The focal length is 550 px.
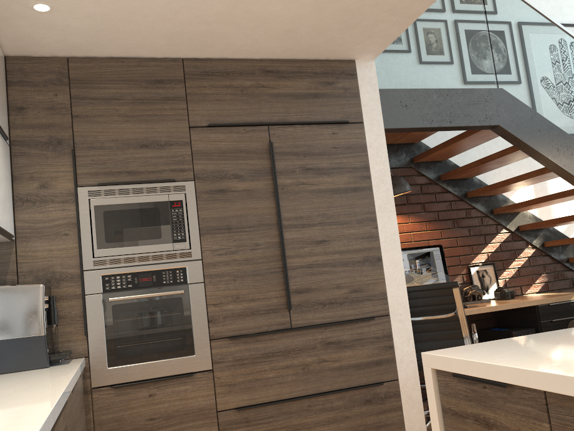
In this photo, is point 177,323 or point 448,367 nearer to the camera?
point 448,367

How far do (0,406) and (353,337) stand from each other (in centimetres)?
200

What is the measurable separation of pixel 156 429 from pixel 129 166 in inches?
52.8

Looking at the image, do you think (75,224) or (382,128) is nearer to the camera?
(75,224)

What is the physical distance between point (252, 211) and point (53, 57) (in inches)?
51.7

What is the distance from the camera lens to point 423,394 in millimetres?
4657

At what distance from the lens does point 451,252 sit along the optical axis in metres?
4.95

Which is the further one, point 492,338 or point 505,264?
point 505,264

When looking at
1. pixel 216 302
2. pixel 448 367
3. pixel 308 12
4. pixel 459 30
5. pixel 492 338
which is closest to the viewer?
pixel 448 367

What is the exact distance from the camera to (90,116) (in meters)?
2.88

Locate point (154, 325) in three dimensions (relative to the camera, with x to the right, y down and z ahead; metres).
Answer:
(-1.15, 0.96, 4.78)

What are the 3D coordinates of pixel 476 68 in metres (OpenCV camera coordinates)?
(1.33, -1.03, 3.90)

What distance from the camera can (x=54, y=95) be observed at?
9.31ft

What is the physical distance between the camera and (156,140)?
9.70 feet

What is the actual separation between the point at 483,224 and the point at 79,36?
382 centimetres

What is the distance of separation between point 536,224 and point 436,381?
12.7ft

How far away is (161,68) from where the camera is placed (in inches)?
119

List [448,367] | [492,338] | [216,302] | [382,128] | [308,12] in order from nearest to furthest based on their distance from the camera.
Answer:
[448,367]
[308,12]
[216,302]
[382,128]
[492,338]

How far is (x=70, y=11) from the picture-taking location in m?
2.46

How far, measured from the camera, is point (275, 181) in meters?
3.10

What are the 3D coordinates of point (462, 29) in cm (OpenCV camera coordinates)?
(123, -131, 391)

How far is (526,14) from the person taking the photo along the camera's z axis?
4.10 meters

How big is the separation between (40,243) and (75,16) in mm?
1091
